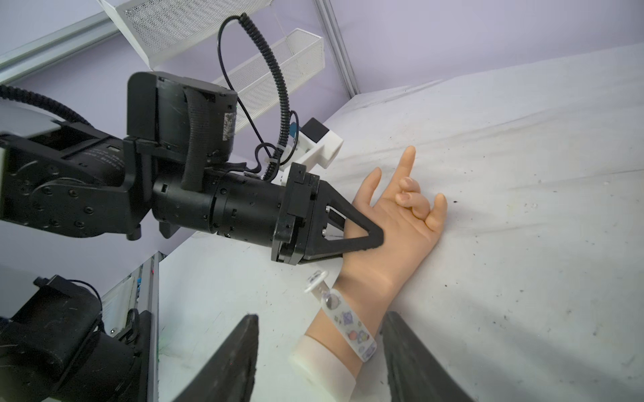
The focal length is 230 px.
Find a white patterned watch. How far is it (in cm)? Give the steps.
Position in the image: (348, 329)
Edge pixels: (311, 276), (374, 352)
Apparent size = √((374 - 311)² + (352 - 276)²) = 99 px
True size ≈ 7.0 cm
Depth = focal length × true size / apparent size = 230 × 7.0 / 99 = 16.3 cm
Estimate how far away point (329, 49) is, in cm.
70.0
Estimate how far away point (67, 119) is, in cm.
18.9
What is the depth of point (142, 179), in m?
0.174
